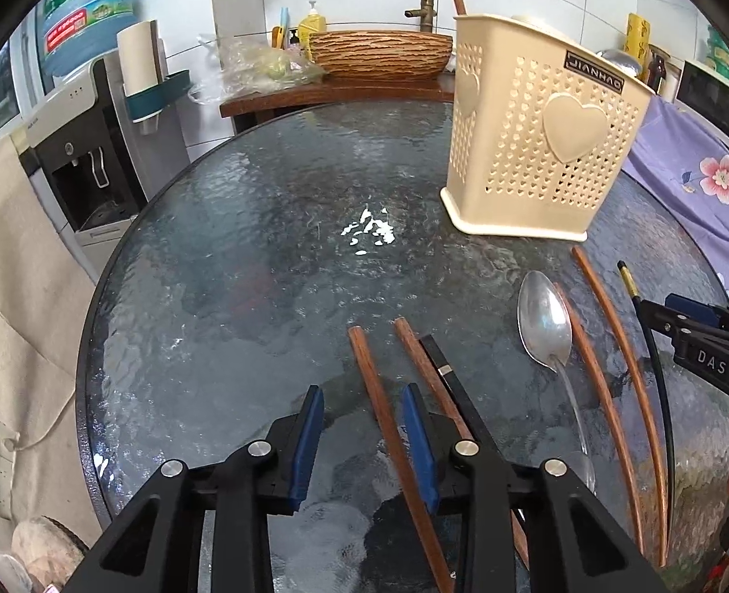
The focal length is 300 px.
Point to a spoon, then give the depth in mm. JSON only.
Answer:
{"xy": [544, 321], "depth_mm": 141}

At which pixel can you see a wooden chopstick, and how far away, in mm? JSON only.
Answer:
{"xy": [390, 436], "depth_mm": 123}

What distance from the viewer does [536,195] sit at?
18.3 centimetres

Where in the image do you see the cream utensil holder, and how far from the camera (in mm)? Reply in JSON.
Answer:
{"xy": [537, 132], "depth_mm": 143}

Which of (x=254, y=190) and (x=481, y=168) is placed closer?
(x=481, y=168)

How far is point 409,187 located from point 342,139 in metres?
0.142

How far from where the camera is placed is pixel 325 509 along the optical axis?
0.338ft

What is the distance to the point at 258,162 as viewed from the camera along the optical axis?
0.302m

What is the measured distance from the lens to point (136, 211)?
54.9 cm

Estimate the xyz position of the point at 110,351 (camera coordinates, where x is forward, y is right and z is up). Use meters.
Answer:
(0.150, -0.176, -0.035)

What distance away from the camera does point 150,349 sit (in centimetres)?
15.2

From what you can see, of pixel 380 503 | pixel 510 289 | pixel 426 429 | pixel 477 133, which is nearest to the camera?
pixel 426 429

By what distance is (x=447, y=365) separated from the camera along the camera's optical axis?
0.459ft

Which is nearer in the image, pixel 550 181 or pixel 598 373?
pixel 598 373

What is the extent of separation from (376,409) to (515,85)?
188 mm

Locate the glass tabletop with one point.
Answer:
(248, 289)

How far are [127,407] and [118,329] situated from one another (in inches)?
2.61

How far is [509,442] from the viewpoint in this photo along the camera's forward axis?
0.119 m

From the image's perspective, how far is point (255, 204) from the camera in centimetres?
24.4

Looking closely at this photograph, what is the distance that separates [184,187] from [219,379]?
0.825 ft

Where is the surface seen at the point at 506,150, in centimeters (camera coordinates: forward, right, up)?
(15.7, 8.8, 9.3)
